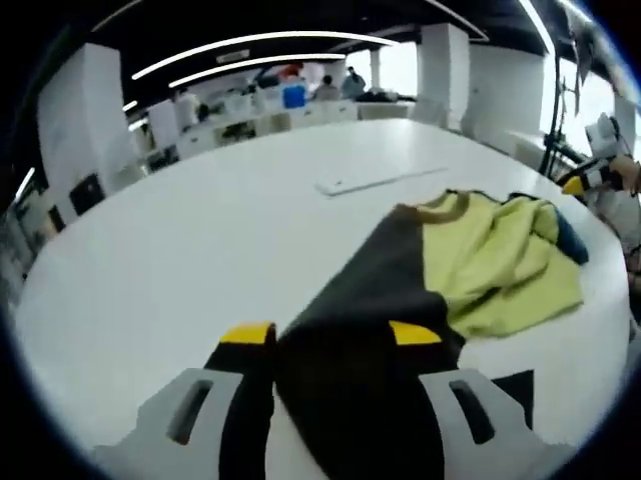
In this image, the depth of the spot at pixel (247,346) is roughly 8.1 centimeters.
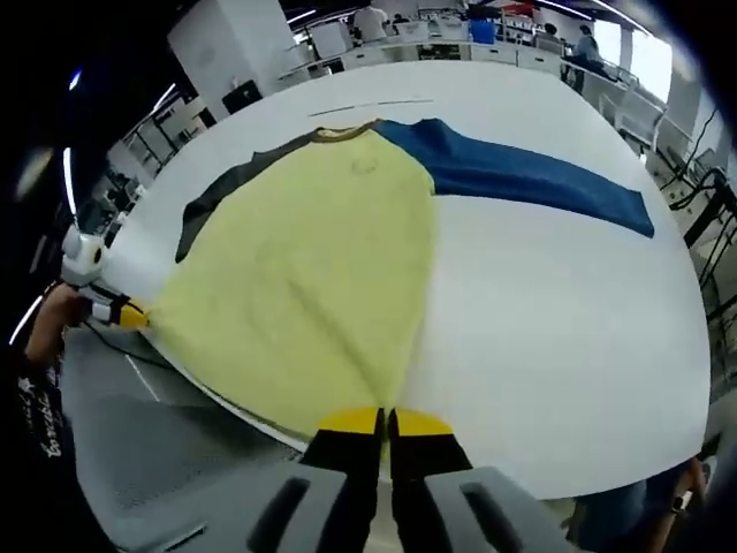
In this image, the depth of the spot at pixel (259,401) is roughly 15.6 centimeters.
